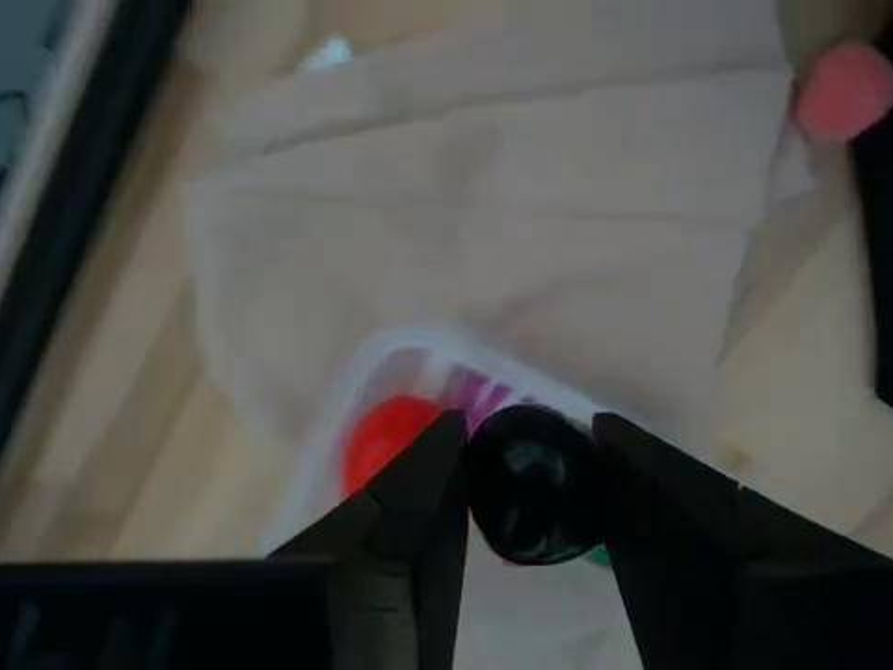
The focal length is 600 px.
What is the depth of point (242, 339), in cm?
26.9
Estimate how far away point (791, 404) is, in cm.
28.0
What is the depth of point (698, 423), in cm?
28.2
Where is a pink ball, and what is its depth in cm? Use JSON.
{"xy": [847, 88], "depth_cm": 21.4}
